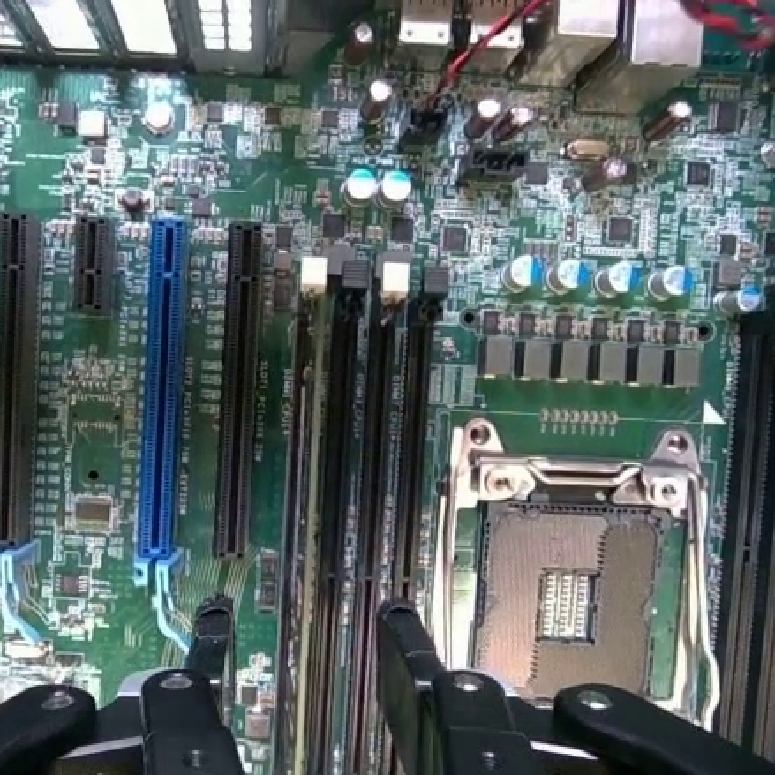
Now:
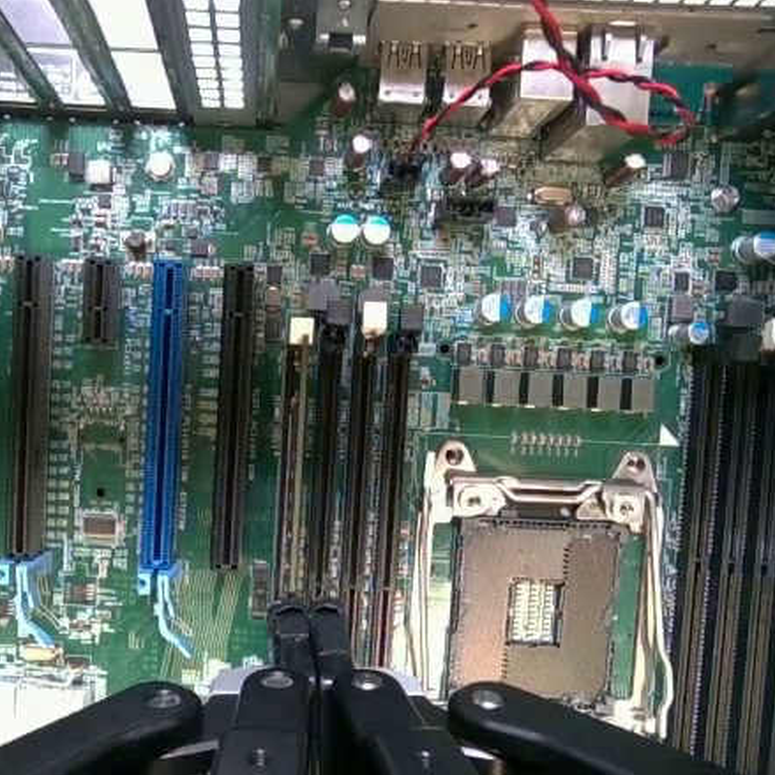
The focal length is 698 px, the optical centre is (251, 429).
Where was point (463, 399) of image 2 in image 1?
[489, 373]
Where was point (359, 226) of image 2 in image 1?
[377, 182]
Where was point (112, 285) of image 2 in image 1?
[106, 246]
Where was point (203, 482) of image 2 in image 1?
[206, 463]
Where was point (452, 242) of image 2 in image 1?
[478, 201]
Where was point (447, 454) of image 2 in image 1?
[472, 433]
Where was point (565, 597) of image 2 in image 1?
[601, 589]
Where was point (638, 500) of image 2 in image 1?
[681, 483]
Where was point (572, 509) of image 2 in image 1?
[608, 493]
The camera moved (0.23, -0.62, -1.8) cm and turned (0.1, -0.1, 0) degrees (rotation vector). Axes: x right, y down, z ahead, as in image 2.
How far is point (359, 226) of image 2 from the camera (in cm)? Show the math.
Same point in image 1: (377, 182)
Lens distortion: small
Without the rotation = (377, 182) rotated by (-0.1, 0.1, 0) degrees = (378, 183)
Disparity in y = 183 - 226 = -43 px
Pixels from centre = 183 - 429 = -246 px
Depth = (focal length · move down - pixels from centre · move ahead) / disparity = (698 · (-0.62) - (-246) · (-1.8)) / (-43) = (-432.76 - 442.8) / (-43) = -875.56 / (-43) = 20.4 cm
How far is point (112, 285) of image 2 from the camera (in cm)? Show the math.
Same point in image 1: (106, 246)
Lens distortion: small
Without the rotation = (106, 246) rotated by (-0.1, 0.1, 0) degrees = (107, 247)
Disparity in y = 247 - 285 = -38 px
Pixels from centre = 247 - 429 = -182 px
Depth = (focal length · move down - pixels from centre · move ahead) / disparity = (698 · (-0.62) - (-182) · (-1.8)) / (-38) = (-432.76 - 327.6) / (-38) = -760.36 / (-38) = 20.0 cm
